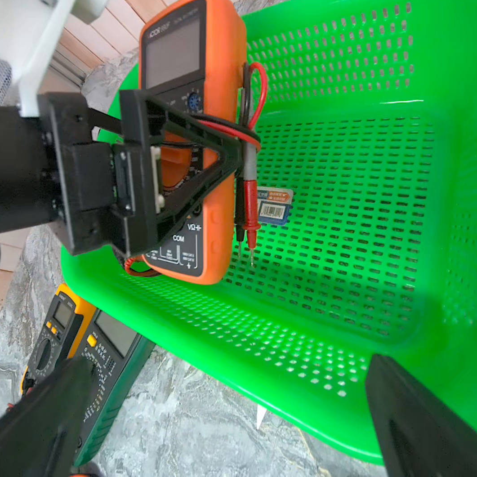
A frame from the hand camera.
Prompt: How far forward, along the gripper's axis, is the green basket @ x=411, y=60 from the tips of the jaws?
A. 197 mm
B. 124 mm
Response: A.

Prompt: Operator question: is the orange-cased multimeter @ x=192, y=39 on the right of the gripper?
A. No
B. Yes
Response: A.

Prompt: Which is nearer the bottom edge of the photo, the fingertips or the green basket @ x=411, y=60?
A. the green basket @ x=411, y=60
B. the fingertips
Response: B.

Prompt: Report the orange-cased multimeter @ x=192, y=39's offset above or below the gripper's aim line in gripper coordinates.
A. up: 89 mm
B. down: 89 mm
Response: A.

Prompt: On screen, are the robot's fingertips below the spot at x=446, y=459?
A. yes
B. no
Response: B.

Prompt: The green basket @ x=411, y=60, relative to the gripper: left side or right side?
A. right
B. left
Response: A.

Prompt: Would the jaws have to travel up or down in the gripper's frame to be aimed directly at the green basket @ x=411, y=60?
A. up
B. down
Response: A.

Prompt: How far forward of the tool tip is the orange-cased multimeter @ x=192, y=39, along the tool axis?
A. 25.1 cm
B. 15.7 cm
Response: B.

